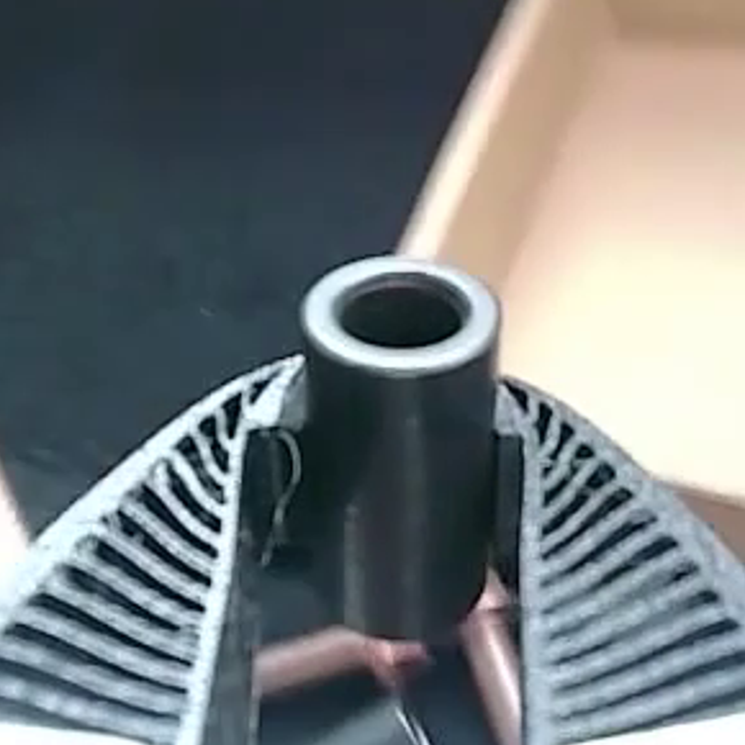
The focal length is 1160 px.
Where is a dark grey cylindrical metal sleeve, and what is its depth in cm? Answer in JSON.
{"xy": [389, 450], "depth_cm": 10.9}
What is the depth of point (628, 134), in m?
0.30
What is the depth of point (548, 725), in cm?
8.1
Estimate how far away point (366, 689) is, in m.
0.23
